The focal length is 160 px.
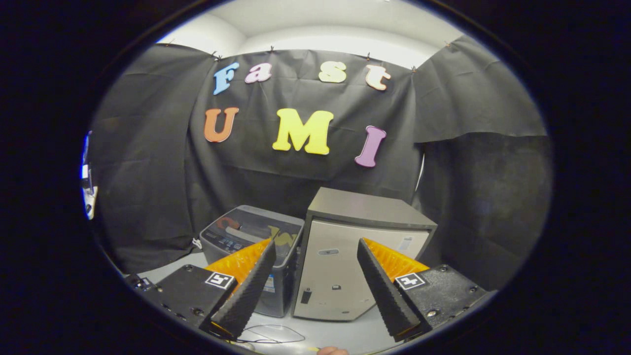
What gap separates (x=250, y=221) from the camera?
2.316 feet

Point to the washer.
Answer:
(249, 236)

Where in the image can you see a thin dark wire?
[273, 337]

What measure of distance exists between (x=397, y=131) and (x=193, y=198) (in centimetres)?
162.1

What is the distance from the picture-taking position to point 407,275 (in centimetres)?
7.3

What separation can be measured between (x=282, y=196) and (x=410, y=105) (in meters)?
1.09

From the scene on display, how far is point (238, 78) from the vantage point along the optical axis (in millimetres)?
858

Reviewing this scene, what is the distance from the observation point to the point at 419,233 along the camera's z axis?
0.40 m

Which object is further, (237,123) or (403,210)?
(237,123)

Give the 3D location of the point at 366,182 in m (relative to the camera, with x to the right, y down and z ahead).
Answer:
(0.278, -0.009, 0.925)

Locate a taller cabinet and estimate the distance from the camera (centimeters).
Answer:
[351,258], 43.9 centimeters

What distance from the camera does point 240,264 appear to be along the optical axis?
9.3cm

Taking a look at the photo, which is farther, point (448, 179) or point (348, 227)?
point (448, 179)

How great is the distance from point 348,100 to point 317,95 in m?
0.19

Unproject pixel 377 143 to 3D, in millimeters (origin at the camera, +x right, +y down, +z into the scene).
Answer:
(335, -264, 858)

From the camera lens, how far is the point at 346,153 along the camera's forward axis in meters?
0.90

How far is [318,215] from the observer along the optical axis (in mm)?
429

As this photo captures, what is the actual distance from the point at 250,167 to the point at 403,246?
0.98 m

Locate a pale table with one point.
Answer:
[345,333]

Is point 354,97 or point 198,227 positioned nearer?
point 354,97

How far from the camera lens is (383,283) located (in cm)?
7.8
